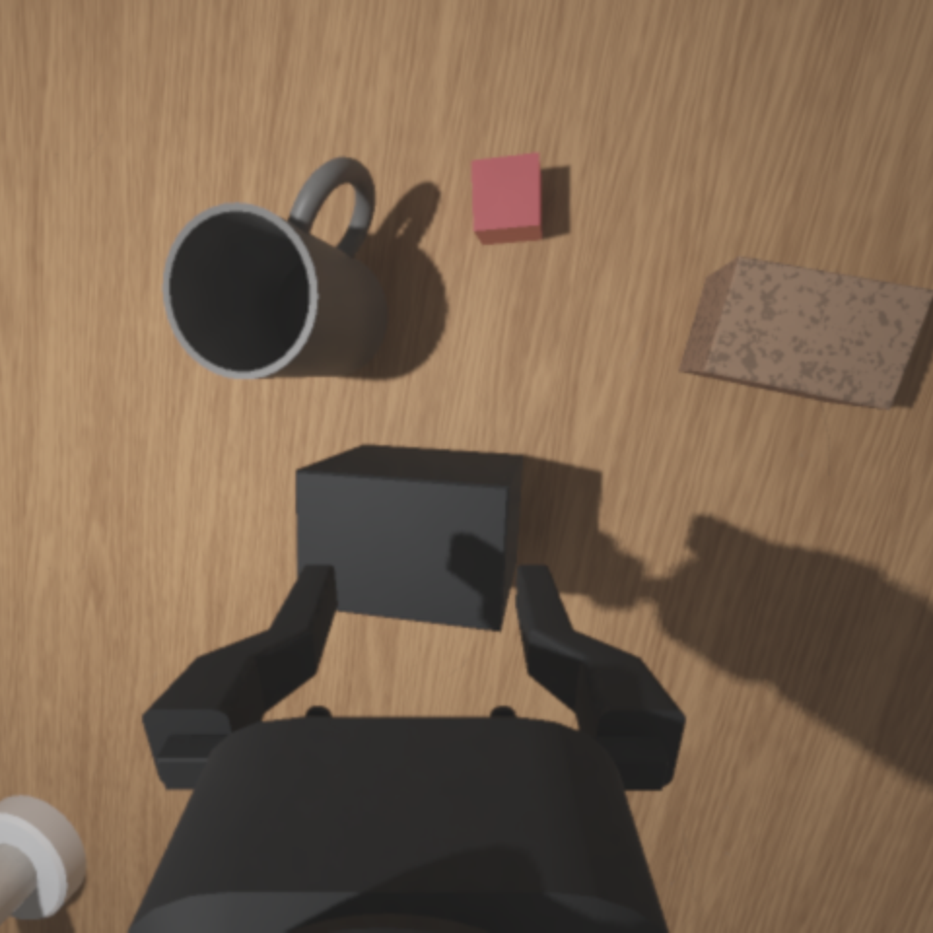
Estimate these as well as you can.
Input: How far left or right of the fingertips is the mug at (263, 286)? Give it in mm.
Output: left by 91 millimeters
Input: To get my fingers lined up with the cube at (508, 199), which way and how far do I move sideways? Give it in mm.
Output: right by 33 millimeters
Input: which direction should the robot hand go, and how much, to face the box at (805, 331) straight on
Give it in mm.
Output: right by 146 millimeters, then up by 62 millimeters
